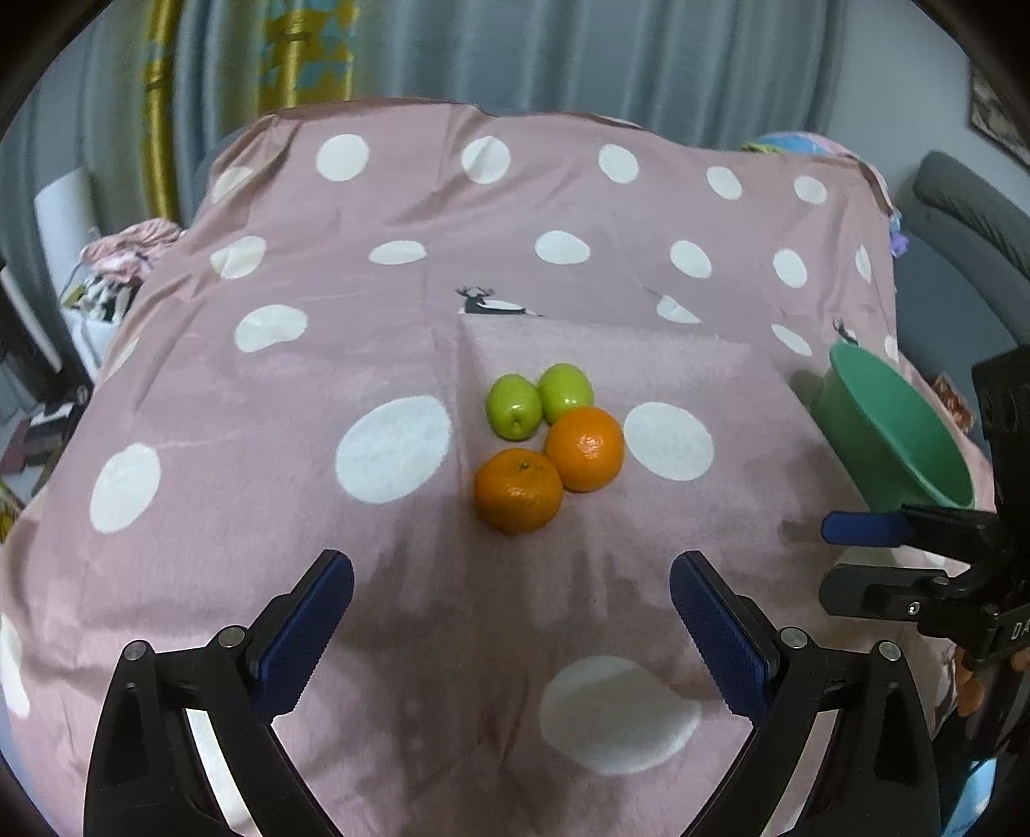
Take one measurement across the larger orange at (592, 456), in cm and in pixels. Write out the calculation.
True size: about 4.3 cm
Edges: (566, 413), (608, 482)
Size in the image = sqrt((608 - 566)^2 + (482 - 413)^2) = 81 px
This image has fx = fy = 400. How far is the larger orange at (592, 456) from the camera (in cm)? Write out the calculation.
Depth = focal length * true size / size in the image = 400 * 4.3 / 81 = 21.2 cm
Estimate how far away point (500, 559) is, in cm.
18.9
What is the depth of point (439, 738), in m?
0.11
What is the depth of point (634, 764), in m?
0.10
